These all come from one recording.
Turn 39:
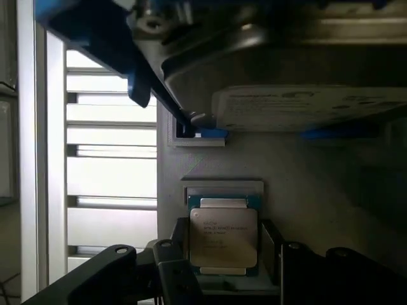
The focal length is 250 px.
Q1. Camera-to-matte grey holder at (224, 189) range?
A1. 0.171 m.

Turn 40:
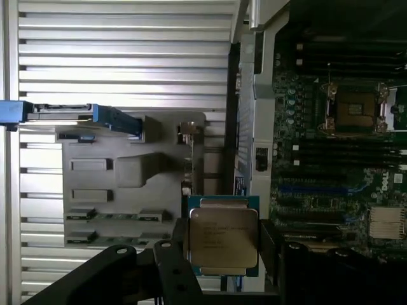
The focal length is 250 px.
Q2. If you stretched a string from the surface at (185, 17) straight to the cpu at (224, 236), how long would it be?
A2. 0.343 m.

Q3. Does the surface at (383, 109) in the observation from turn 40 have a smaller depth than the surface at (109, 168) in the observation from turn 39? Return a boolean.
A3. False

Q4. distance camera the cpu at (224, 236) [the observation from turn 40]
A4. 0.141 m.

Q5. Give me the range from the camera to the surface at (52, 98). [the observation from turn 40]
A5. 0.384 m.

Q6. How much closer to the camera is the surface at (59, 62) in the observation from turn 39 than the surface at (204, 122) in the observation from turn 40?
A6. 0.190 m.

